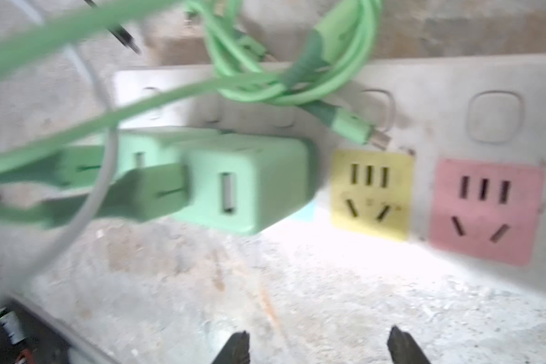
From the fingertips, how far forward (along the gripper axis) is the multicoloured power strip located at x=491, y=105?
about 4.0 centimetres
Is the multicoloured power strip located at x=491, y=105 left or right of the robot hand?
right
